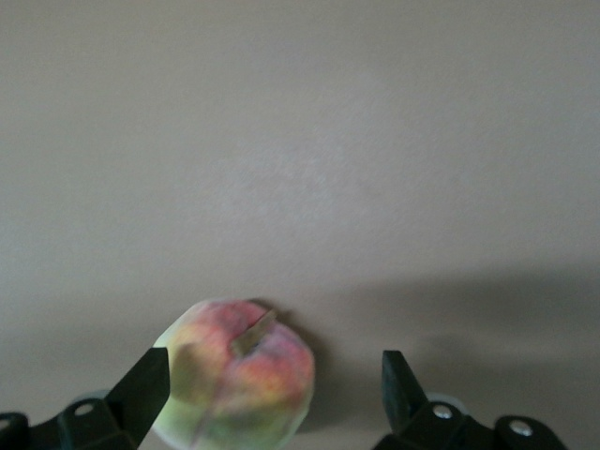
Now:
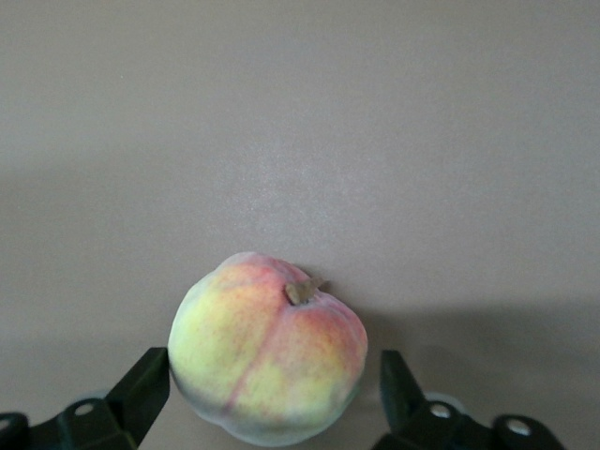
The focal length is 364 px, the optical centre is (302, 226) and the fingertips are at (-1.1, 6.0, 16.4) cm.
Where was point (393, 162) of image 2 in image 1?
[339, 198]
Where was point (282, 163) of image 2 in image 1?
[242, 202]
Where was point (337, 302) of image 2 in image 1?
[287, 337]
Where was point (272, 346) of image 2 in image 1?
[221, 398]
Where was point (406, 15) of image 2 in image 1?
[345, 61]
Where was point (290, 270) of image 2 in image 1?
[243, 314]
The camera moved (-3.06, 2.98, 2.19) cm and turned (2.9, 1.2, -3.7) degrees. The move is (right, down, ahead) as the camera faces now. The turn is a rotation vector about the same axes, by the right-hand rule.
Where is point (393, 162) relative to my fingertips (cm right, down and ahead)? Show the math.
Same point in image 1: (339, 198)
Lens distortion: small
With the camera's turn undone = (339, 198) rotated by (-2.9, -1.2, 3.7) degrees = (332, 219)
Shift in x = 332 - 393 = -61 px
Pixels from centre = 332 - 302 = 30 px
Depth = (focal length * move right - pixels from centre * move ahead) / shift = (364 * (-3.06) - 30 * 2.19) / (-61) = (-1113.84 - 65.7) / (-61) = -1179.54 / (-61) = 19.3 cm
Right of the camera = (x - centre x) * depth / focal length = (393 - 302) * 19.3 / 364 = 4.8 cm
Down from the camera = (y - centre y) * depth / focal length = (162 - 226) * 19.3 / 364 = -3.4 cm
From the fingertips = (right, down, depth) - fingertips = (4.8, -3.4, 19.3) - (-1.1, 6.0, 16.4) = (5.9, -9.4, 2.9) cm
Between the fingers? no
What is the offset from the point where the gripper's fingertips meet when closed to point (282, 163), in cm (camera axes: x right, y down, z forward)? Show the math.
Same point in image 1: (242, 202)
Lens distortion: small
With the camera's turn undone = (242, 202) rotated by (-2.9, -1.2, 3.7) degrees = (235, 216)
Shift in y = 216 - 163 = 53 px
Pixels from centre = 216 - 226 = -10 px
Depth = (focal length * move down - pixels from centre * move ahead) / shift = (364 * 2.98 - (-10) * 2.19) / 53 = (1084.72 - (-21.9)) / 53 = 1106.62 / 53 = 20.9 cm
Right of the camera = (x - centre x) * depth / focal length = (282 - 302) * 20.9 / 364 = -1.1 cm
Down from the camera = (y - centre y) * depth / focal length = (163 - 226) * 20.9 / 364 = -3.6 cm
From the fingertips = (right, down, depth) - fingertips = (-1.1, -3.6, 20.9) - (-1.1, 6.0, 16.4) = (0.0, -9.6, 4.5) cm
Between the fingers? no
